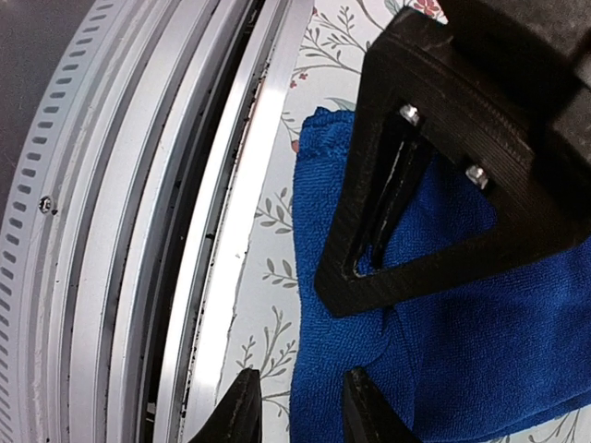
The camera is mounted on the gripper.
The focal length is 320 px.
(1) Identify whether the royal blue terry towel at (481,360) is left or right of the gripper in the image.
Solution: right
